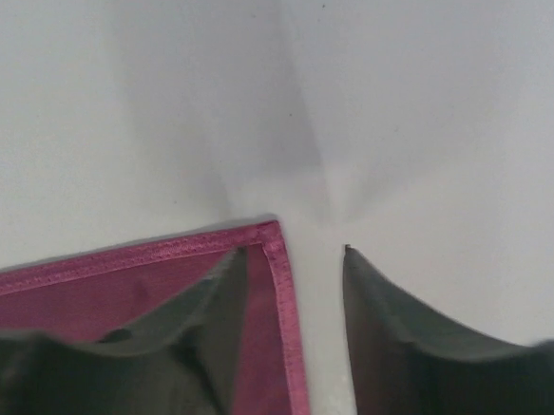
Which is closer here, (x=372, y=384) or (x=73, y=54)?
(x=372, y=384)

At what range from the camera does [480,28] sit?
145mm

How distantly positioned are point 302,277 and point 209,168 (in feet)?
0.189

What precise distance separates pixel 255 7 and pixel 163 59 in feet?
0.115

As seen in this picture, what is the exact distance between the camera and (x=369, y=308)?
9.0 cm

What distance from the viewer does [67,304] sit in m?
0.159

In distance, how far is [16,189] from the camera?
14.5 cm

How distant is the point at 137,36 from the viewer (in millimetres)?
135

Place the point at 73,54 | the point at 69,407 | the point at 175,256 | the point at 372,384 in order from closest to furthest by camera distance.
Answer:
the point at 69,407, the point at 372,384, the point at 73,54, the point at 175,256

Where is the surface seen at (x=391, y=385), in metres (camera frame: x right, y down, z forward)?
(0.020, 0.031, 0.070)

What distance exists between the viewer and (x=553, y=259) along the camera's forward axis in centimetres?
17.7

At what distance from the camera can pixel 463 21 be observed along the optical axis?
0.472 ft

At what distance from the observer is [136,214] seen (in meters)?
0.152

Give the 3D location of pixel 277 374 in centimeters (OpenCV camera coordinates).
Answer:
(0.1, 7.2, 17.7)

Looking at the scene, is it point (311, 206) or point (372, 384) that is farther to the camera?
point (311, 206)

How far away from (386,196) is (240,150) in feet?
0.195

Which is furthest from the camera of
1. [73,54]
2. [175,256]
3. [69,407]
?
[175,256]

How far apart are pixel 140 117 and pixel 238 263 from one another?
0.060m

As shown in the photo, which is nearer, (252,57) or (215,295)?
(215,295)

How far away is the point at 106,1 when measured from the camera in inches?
5.19

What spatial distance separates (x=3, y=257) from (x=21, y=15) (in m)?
0.083

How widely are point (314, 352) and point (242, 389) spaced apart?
0.035 meters

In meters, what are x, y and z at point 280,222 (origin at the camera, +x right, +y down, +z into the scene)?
(0.002, 0.006, 0.159)
